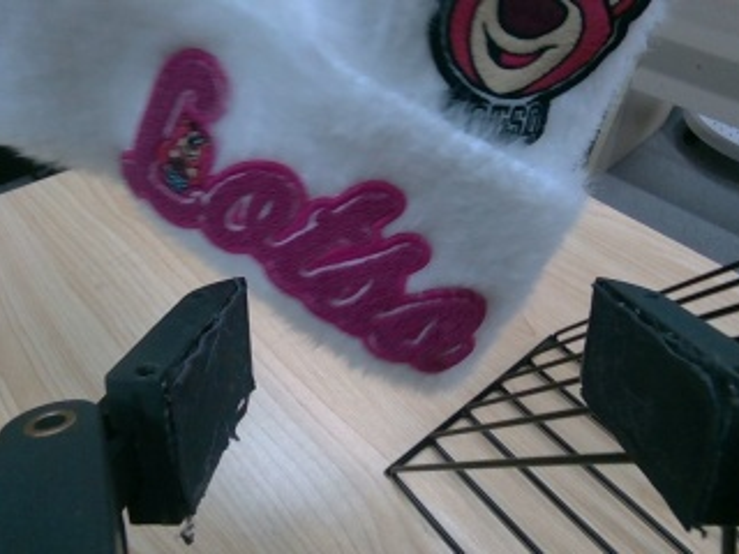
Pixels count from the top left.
How far from the camera would you say the spot at [673, 345] is? I need it in cm. Leave out the unit.
Answer:
7.5
Looking at this photo, what's the depth of the spot at [206, 356]? I need it in cm. Leave out the unit.
Answer:
7.7
Is the camera closer to the spot at [601, 485] than to the spot at [705, 418]?
Answer:
no
Along the camera's depth axis, how much farther is the spot at [696, 225] than the spot at [243, 497]? I need it in cm. Leave out the unit.
Answer:
113.0
